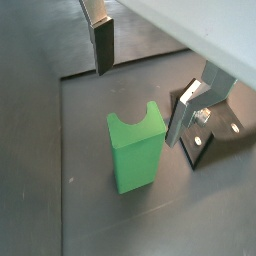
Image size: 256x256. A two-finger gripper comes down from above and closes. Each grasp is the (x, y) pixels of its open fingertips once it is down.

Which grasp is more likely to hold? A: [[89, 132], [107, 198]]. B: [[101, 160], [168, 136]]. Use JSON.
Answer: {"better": "B", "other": "slips"}

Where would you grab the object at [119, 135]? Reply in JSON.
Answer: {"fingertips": [[104, 130], [166, 164]]}

